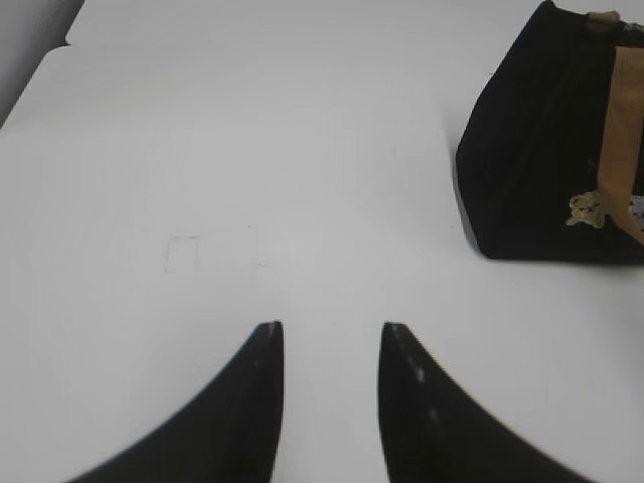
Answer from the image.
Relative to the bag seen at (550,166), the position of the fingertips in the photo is lower.
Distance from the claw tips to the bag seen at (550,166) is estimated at 30.3 centimeters.
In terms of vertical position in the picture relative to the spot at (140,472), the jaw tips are further up.
